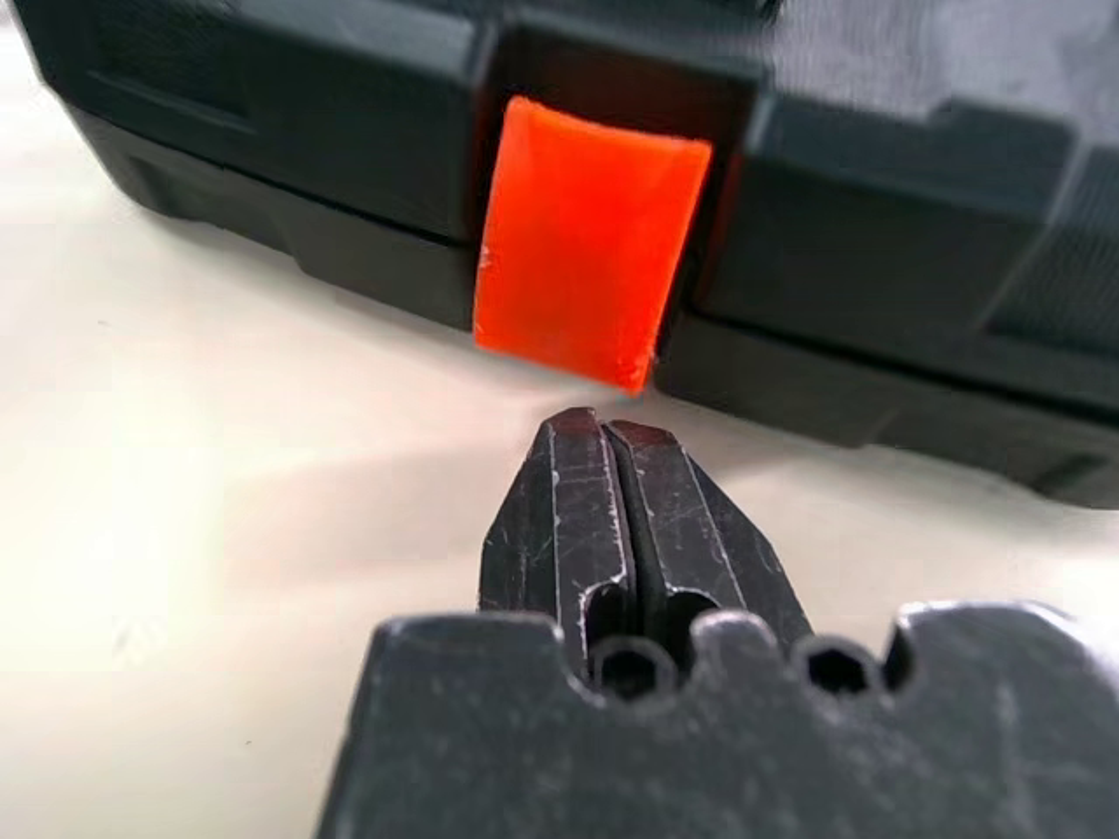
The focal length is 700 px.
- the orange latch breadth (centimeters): 3
